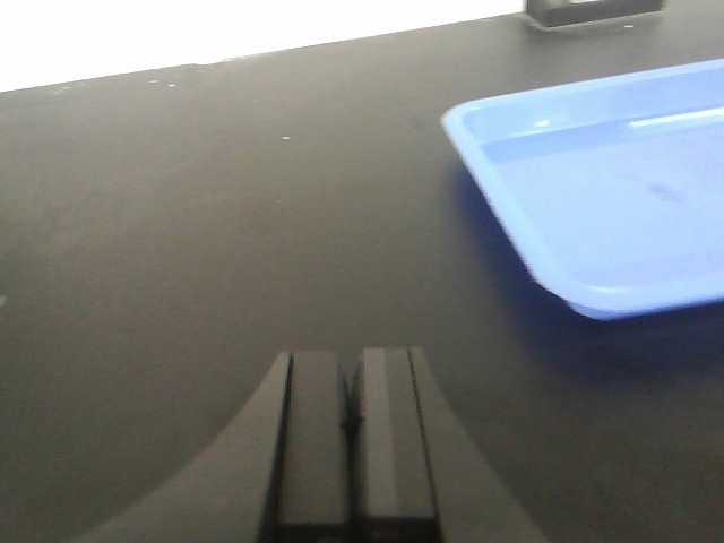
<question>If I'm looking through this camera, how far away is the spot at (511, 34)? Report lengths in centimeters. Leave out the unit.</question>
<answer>69.2</answer>
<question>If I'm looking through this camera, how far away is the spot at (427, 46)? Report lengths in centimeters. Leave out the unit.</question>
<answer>69.7</answer>
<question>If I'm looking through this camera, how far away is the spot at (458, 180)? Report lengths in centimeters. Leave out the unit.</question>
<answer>42.2</answer>
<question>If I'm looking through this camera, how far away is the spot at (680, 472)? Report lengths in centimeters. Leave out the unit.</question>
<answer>22.1</answer>
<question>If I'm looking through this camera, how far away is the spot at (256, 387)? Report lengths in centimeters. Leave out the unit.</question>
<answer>28.4</answer>
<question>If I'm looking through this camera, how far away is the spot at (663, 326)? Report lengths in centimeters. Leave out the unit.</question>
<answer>28.1</answer>
